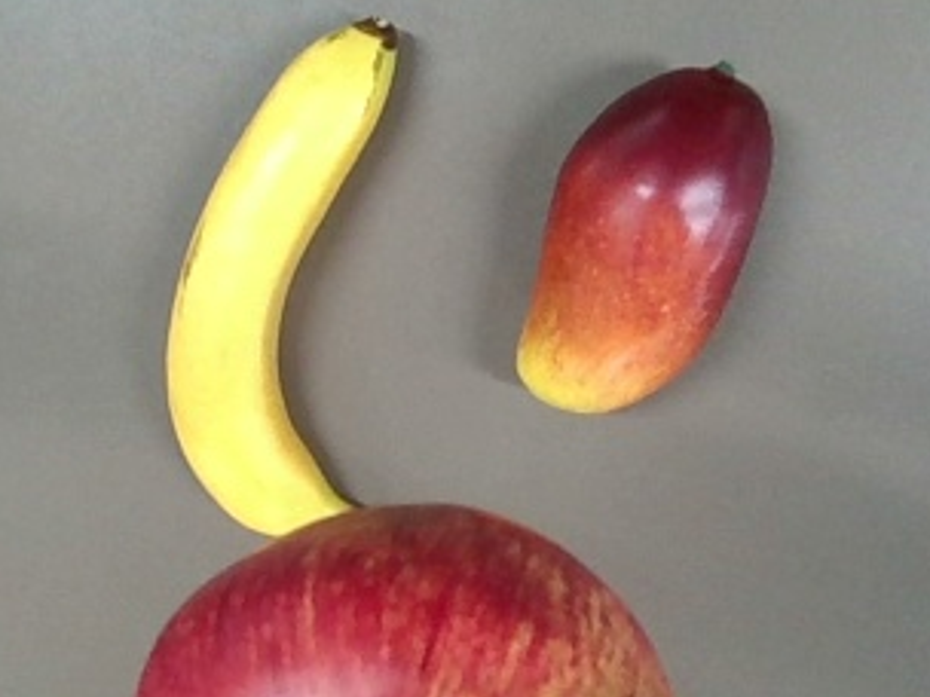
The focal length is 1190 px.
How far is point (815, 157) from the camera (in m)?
0.417
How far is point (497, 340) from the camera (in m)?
0.439
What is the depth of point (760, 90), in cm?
41.2
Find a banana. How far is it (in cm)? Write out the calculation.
Position in the image: (301, 145)
Opposite edges: (248, 528), (297, 57)
Size in the image = √((297 - 248)² + (528 - 57)²) = 474 px
Physical size ≈ 16.5 cm
Distance = focal length · physical size / size in the image = 1190 · 16.5 / 474 = 41.4 cm
